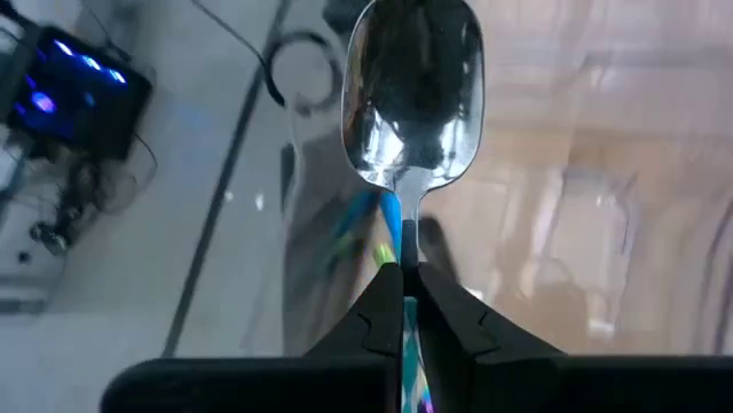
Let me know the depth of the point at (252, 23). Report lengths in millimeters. ~1703 mm
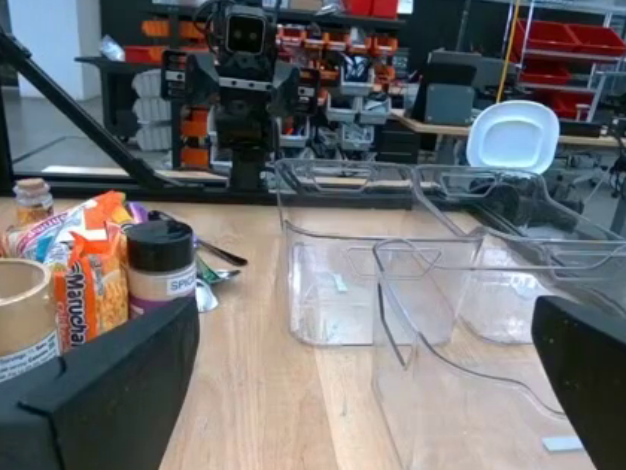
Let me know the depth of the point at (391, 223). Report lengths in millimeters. ~746 mm
